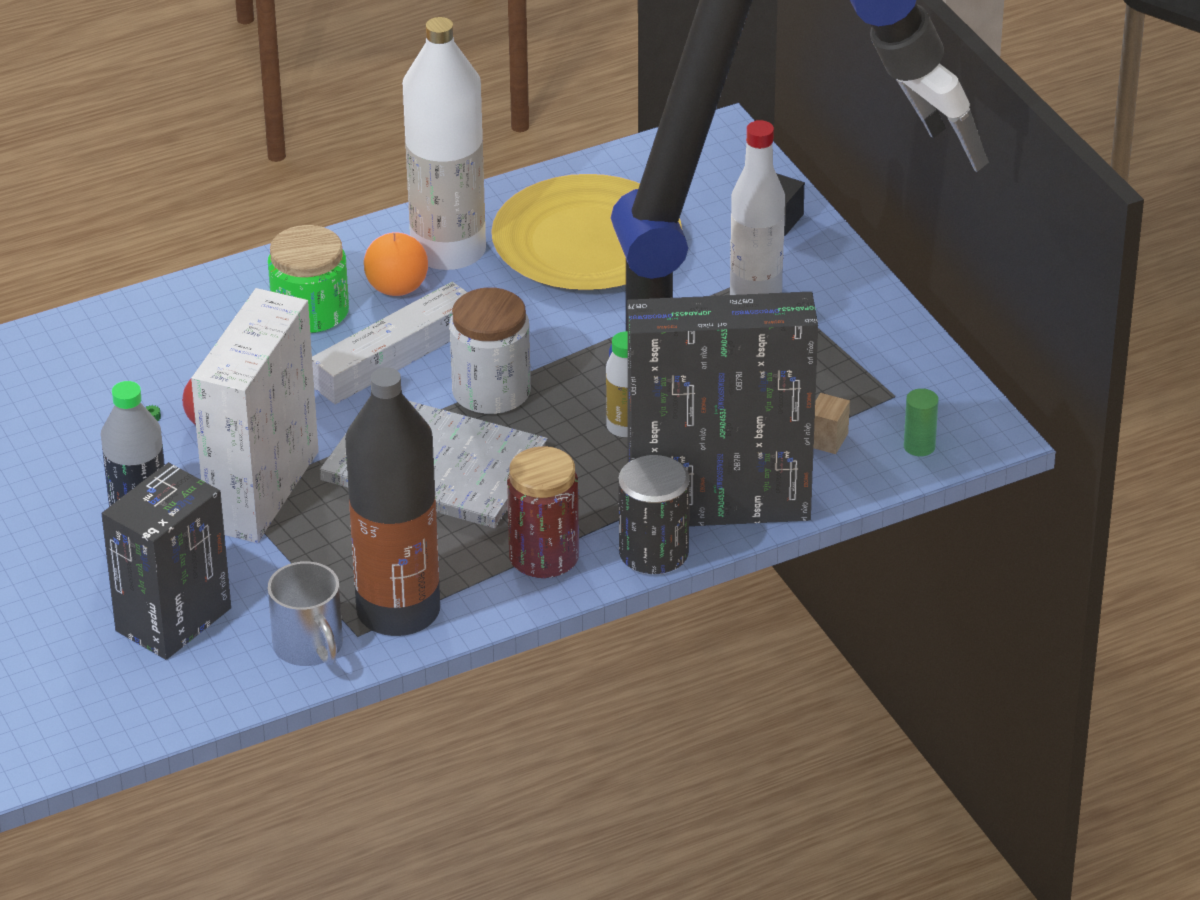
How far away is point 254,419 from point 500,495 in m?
0.293

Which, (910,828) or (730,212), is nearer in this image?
(730,212)

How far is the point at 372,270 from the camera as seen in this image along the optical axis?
4.435m

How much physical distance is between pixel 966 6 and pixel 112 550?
2.219 m

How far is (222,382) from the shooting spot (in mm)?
4020

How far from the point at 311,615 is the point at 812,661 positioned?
4.274ft

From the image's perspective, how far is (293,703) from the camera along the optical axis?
156.02 inches

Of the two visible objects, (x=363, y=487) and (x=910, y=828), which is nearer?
(x=363, y=487)

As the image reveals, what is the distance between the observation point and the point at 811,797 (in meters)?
4.936

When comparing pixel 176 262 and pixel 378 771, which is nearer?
pixel 378 771

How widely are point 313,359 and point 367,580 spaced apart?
405 mm

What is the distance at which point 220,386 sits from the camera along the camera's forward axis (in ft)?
13.188

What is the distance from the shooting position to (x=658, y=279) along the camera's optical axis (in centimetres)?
423.8

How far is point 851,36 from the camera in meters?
4.544

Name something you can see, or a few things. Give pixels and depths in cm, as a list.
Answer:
- box (257, 411): 405.8 cm
- cylinder (921, 422): 421.8 cm

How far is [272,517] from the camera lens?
4.171 m

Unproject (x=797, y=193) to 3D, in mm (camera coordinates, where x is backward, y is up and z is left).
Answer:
(-4543, 299, -230)

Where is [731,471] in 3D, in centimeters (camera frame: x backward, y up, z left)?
(-411.4, -2.3, -13.9)
